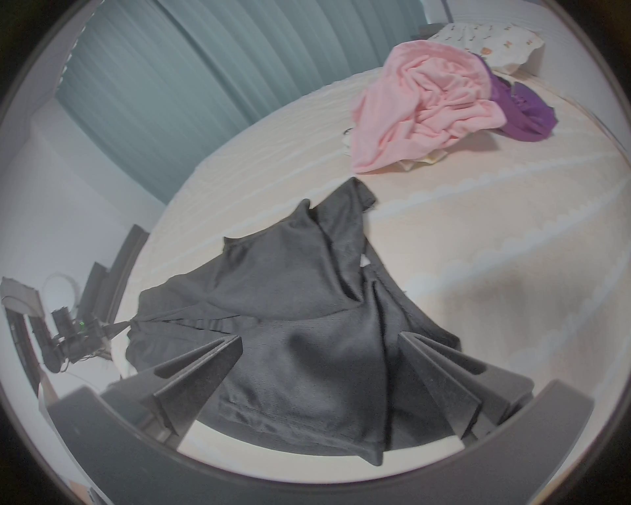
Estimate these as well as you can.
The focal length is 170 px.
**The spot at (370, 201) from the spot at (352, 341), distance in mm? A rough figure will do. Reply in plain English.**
Straight-line distance, the spot at (370, 201) to the spot at (352, 341): 123 mm.

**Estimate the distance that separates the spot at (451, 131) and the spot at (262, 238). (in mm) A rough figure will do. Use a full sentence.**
Measured point to point, the spot at (451, 131) and the spot at (262, 238) are 257 mm apart.

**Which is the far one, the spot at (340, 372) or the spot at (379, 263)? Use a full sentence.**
Checking the spot at (340, 372) against the spot at (379, 263), the farther from the camera turns out to be the spot at (379, 263).

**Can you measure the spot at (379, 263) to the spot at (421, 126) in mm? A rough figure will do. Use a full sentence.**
The 3D distance between the spot at (379, 263) and the spot at (421, 126) comes to 173 mm.

